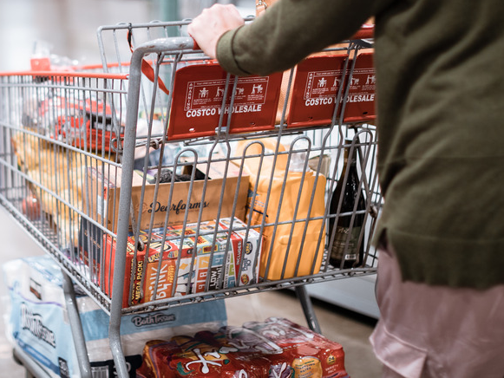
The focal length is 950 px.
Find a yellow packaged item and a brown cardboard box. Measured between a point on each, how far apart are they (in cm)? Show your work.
Yellow packaged item: pixel (284, 210), depth ≈ 214.5 cm
Brown cardboard box: pixel (169, 197), depth ≈ 197.2 cm
Offset across the image ≈ 25.9 cm
Depth offset = 214.5 − 197.2 = 17.3 cm
Distance = √(offset across the image² + depth offset²) = √(25.9² + 17.3²) = 31.1 cm
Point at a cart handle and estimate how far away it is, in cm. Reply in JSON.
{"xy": [358, 35], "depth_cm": 188.9}
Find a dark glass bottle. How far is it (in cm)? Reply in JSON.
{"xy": [345, 220], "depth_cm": 242.8}
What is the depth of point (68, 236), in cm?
227.0
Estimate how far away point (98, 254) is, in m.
2.095
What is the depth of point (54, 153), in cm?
229.5
